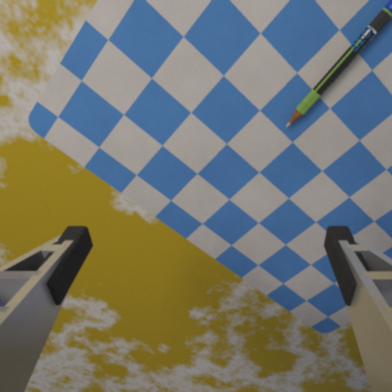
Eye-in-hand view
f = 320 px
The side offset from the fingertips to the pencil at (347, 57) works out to 0.079 m to the right.
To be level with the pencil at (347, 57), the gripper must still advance 0.102 m.
